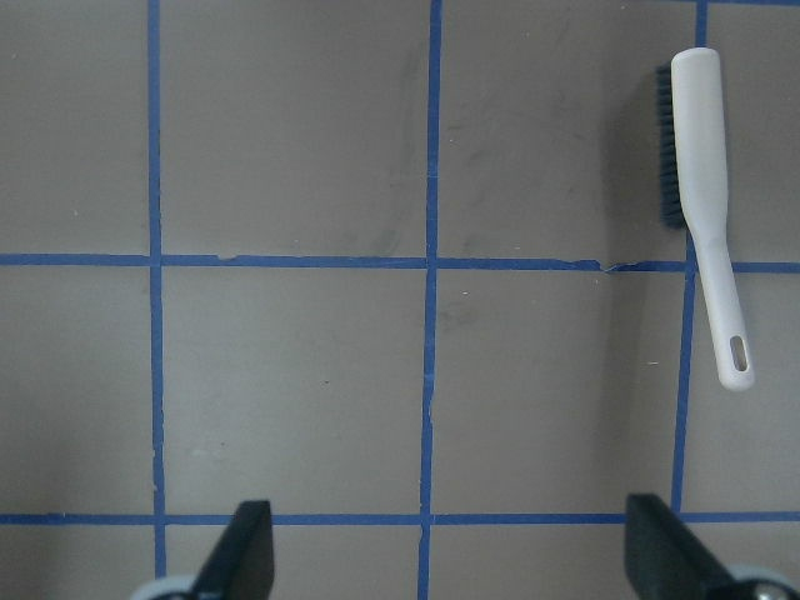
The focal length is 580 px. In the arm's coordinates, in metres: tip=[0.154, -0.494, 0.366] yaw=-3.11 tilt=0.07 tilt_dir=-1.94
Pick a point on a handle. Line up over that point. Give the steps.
Handle: pixel (731, 346)
Going straight down, the gripper lands at: (406, 353)
Gap right in the picture ≈ 0.257 m
Gap up in the picture ≈ 0.009 m
Picture right, in the arm's axes = (cos(yaw), sin(yaw)) = (cos(-3.11), sin(-3.11)) = (-1.000, -0.032)
Picture up, in the arm's axes = (-sin(yaw), cos(yaw)) = (0.032, -1.000)
Move = gap right × picture right + gap up × picture up = 0.257 × (-1.000, -0.032) + 0.009 × (0.032, -1.000) = (-0.257, -0.017) m
New position = tip + move = (0.154, -0.494) + (-0.257, -0.017) = (-0.103, -0.511) m
Length of the move = √((-0.257)² + (-0.017)²) = 0.258 m
Lined up to begin with (within 0.02 m)? 0.258 ≥ 0.02, so no
